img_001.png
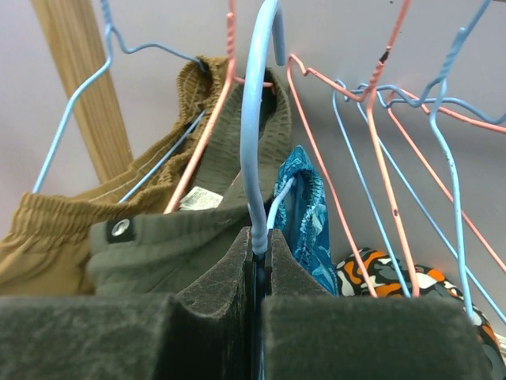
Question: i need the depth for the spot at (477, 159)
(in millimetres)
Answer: 396 mm

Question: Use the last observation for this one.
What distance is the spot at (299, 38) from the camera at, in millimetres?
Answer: 410 mm

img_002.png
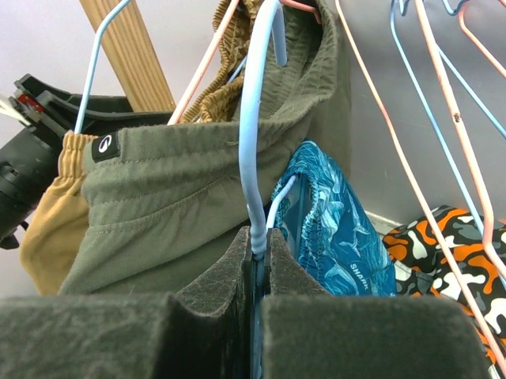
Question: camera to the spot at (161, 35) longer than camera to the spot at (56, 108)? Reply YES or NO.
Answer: YES

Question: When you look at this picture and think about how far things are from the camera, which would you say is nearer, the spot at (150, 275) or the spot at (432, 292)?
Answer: the spot at (150, 275)

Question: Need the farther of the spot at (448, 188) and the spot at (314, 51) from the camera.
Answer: the spot at (448, 188)

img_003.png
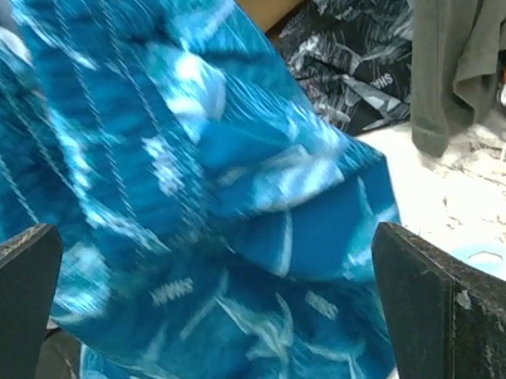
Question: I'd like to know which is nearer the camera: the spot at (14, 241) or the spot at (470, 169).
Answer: the spot at (14, 241)

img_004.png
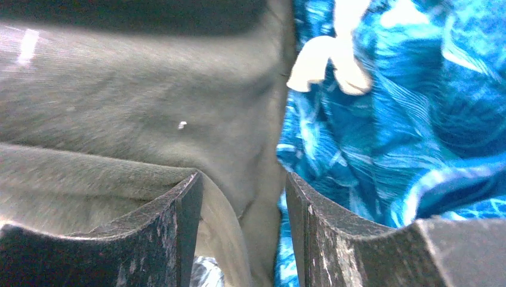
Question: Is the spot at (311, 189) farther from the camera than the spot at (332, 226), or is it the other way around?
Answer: the spot at (311, 189)

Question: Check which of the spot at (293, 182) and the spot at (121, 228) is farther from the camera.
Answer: the spot at (293, 182)

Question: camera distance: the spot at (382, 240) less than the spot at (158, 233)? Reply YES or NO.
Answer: YES

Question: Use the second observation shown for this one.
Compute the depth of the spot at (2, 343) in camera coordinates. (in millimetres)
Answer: 33 mm

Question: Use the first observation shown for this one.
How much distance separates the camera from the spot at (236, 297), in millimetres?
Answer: 78 mm

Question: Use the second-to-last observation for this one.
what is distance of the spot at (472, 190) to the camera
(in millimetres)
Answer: 415 mm

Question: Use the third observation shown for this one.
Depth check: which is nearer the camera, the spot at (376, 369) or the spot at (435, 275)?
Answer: the spot at (435, 275)

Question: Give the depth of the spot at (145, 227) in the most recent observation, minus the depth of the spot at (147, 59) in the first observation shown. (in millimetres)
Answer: -504 mm

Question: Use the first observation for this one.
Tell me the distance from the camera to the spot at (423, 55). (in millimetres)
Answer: 356 mm

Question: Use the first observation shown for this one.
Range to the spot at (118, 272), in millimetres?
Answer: 190 mm

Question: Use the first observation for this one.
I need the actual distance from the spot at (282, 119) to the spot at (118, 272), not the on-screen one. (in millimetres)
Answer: 236 mm

